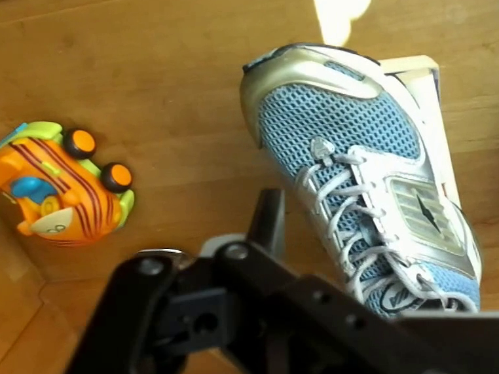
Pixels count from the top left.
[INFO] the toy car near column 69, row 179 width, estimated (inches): 4.6
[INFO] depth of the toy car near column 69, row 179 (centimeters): 41.0
